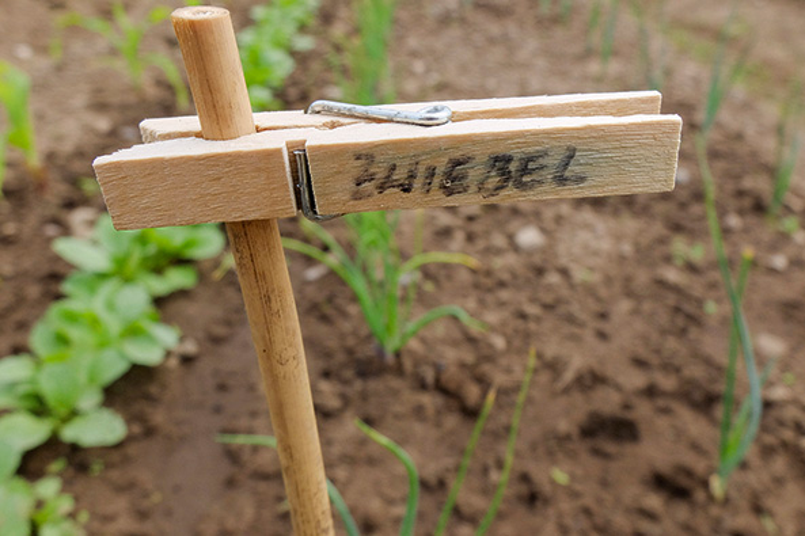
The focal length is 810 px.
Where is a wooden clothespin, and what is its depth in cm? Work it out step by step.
Location: (397, 160)
Edges: (103, 181), (678, 140)
Span in pixels = √((678 − 103)² + (181 − 140)²) = 576 px
Actual span ≈ 7.8 cm
Distance = focal length × actual span ÷ span in pixels = 810 × 7.8 ÷ 576 = 11.0 cm
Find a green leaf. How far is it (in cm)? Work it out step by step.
Location: (94, 429)
Edges: (59, 433), (125, 425)
Span in pixels = √((125 − 59)² + (433 − 425)²) = 66 px
Actual span ≈ 1.9 cm
Distance = focal length × actual span ÷ span in pixels = 810 × 1.9 ÷ 66 = 23.3 cm
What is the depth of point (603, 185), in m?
0.113
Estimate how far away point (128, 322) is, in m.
0.249
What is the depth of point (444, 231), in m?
0.327
